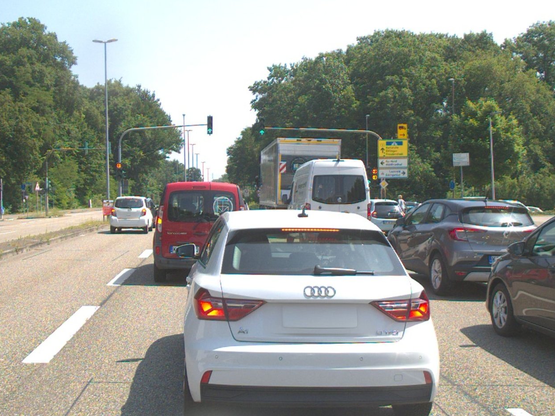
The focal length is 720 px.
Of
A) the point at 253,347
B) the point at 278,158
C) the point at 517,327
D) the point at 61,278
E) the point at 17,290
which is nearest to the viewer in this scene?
the point at 253,347

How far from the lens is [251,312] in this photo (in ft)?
14.7

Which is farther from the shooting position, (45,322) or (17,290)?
(17,290)

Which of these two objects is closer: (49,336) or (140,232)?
(49,336)

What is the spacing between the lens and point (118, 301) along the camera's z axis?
10.4 meters

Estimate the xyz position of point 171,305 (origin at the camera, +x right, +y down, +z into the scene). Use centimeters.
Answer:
(-151, 132, 1010)

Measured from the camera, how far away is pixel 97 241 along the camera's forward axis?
2440 cm

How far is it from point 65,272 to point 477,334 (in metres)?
8.90

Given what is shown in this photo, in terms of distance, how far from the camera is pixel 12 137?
77.3 m

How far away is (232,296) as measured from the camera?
4.49 meters

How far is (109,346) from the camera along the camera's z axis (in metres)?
7.42

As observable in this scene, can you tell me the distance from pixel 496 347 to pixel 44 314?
553 cm

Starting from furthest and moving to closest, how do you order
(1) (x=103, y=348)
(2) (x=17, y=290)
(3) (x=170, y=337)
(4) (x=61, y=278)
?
(4) (x=61, y=278) → (2) (x=17, y=290) → (3) (x=170, y=337) → (1) (x=103, y=348)

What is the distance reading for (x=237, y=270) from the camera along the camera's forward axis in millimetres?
4668

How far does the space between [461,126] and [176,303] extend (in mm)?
42132

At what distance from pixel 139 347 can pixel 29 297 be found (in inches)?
158

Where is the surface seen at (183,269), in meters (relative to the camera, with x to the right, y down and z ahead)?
(-1.75, 1.10, 13.28)

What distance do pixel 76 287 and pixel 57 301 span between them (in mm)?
1721

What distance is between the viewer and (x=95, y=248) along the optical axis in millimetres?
21276

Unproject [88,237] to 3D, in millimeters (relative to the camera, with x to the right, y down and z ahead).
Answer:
(-7225, 1058, 26997)

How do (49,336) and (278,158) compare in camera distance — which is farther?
(278,158)

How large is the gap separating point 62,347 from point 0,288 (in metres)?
5.02

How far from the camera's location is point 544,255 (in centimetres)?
781
